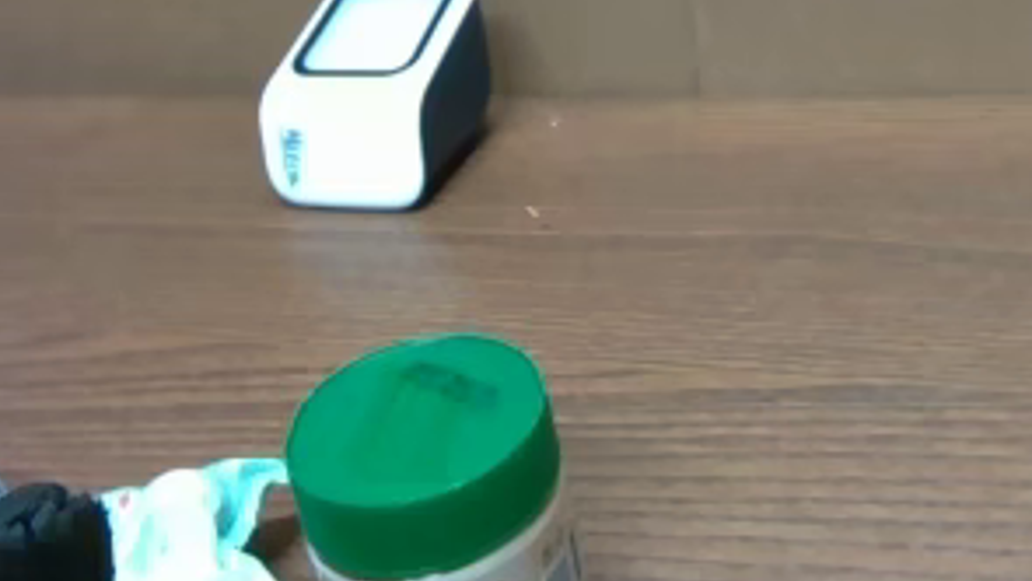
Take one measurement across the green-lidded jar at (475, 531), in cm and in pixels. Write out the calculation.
Actual size ≈ 6.1 cm
Opposite edges: (315, 564), (569, 513)
Apparent size = √((569 - 315)² + (564 - 513)²) = 259 px
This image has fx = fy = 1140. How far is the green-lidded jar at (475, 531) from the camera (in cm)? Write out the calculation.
Distance = focal length · actual size / apparent size = 1140 · 6.1 / 259 = 26.8 cm
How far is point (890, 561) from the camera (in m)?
0.332
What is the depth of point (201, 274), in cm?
52.8
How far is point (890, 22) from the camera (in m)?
0.619
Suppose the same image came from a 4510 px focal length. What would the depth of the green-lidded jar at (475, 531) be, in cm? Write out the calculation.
Distance = focal length · actual size / apparent size = 4510 · 6.1 / 259 = 106.2 cm
